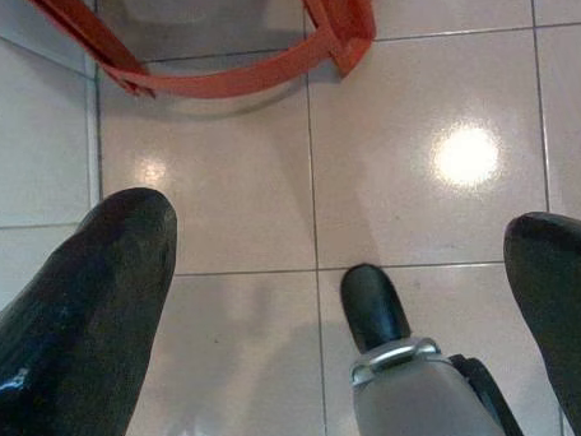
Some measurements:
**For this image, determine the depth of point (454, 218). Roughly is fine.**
The depth is 64 cm.

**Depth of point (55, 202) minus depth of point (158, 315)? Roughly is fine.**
By about 54 cm.

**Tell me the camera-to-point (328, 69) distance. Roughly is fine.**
Roughly 66 cm from the viewpoint.

